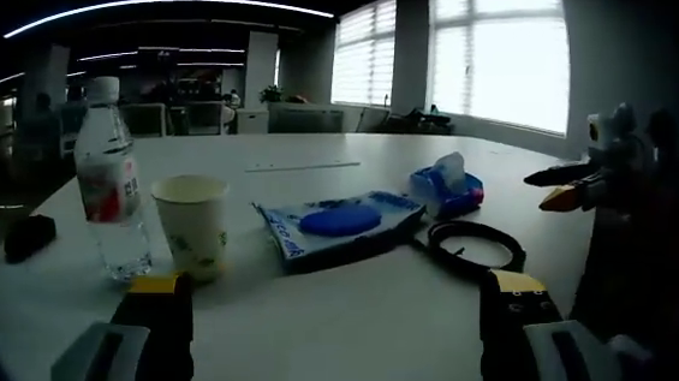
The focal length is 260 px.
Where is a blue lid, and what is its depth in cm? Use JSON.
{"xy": [350, 219], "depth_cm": 30.7}
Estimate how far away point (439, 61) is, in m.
2.85
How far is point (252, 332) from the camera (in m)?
0.14
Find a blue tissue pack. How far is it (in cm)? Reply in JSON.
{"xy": [304, 251], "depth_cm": 23.8}
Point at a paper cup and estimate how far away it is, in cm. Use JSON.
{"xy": [200, 255], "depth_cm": 17.7}
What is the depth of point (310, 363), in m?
0.12
